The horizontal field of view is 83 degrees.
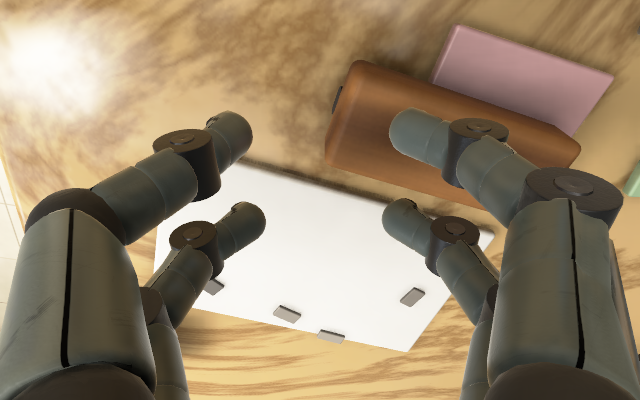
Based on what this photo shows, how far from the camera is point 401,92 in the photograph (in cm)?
16.2

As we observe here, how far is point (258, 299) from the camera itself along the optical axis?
282 millimetres

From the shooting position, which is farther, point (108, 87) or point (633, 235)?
point (633, 235)

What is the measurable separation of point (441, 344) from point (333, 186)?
7.63 inches

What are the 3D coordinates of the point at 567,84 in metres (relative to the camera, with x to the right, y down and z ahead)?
(0.128, -0.060, 0.188)

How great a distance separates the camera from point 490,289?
0.331ft

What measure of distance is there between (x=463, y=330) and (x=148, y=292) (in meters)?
0.284

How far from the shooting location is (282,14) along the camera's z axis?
0.587ft

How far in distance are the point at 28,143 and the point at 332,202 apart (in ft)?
0.613

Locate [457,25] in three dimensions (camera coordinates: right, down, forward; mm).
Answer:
(66, -84, 175)

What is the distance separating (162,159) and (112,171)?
164 mm

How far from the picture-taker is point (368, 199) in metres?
0.231

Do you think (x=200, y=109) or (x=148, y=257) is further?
(x=148, y=257)

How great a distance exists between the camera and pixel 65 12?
0.588ft

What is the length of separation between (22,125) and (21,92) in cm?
2.1

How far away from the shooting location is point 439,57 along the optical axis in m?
0.186

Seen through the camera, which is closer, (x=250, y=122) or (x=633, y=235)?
(x=250, y=122)

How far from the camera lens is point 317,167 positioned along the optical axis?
22.6 centimetres

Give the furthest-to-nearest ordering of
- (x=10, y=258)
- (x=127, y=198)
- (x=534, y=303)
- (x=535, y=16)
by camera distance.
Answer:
(x=10, y=258)
(x=535, y=16)
(x=127, y=198)
(x=534, y=303)

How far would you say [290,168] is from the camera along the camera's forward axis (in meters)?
0.226

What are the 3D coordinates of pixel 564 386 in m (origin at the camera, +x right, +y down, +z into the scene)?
(0.028, 0.021, 0.041)

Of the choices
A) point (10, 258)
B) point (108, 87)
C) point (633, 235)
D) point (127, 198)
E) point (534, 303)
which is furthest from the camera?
point (10, 258)

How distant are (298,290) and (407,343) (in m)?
0.111
